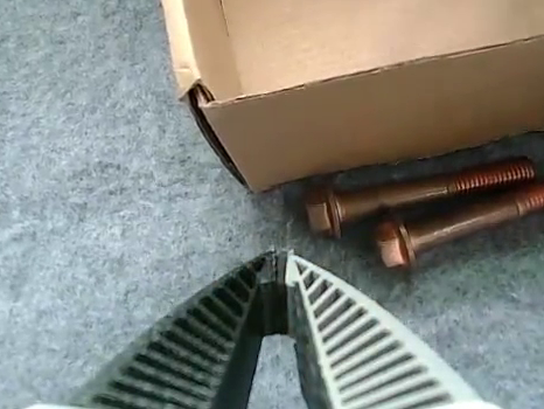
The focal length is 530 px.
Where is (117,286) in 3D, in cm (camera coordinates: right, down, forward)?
(-4.6, 2.4, 16.1)

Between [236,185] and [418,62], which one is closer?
[418,62]

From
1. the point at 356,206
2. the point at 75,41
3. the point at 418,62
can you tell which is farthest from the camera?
the point at 75,41

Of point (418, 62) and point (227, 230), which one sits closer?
point (418, 62)

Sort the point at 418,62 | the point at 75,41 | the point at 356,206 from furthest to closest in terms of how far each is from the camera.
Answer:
the point at 75,41 → the point at 356,206 → the point at 418,62

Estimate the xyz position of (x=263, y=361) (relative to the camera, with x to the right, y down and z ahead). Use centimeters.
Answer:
(-0.2, 4.4, 15.1)

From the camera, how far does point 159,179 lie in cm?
16.9

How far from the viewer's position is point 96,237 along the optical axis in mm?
166

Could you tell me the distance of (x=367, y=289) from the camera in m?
0.153

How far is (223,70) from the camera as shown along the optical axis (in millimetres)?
144

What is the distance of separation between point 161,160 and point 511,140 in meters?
0.110

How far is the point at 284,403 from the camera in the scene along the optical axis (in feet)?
0.485

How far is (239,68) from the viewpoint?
0.569 ft

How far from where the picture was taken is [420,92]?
0.122m

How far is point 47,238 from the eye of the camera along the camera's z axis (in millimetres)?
168

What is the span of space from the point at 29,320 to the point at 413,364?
12.0cm

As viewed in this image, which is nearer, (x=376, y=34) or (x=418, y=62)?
(x=418, y=62)

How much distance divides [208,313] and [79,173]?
9.3 cm

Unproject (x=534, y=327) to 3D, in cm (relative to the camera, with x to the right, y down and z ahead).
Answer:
(7.3, 3.4, 14.7)

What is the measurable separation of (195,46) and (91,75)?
82 mm

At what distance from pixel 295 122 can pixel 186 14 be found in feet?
0.112

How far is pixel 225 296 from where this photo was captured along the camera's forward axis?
109 mm

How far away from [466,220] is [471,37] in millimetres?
62
